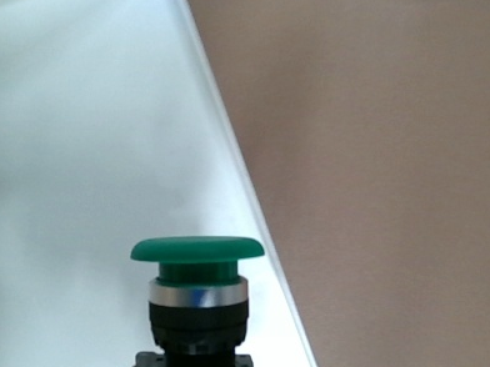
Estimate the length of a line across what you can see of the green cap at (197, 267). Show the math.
Real size ≈ 1.3 cm
Opposite edges: (197, 236), (197, 285)
Size in the image = 285 − 236 = 49 px
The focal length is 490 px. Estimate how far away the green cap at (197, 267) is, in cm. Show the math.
Depth = focal length × real size / size in the image = 490 × 1.3 / 49 = 13.0 cm
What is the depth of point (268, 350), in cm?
24.4
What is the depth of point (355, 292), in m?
0.30
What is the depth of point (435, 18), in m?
0.30
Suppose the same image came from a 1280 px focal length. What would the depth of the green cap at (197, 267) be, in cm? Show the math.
Depth = focal length × real size / size in the image = 1280 × 1.3 / 49 = 34.0 cm
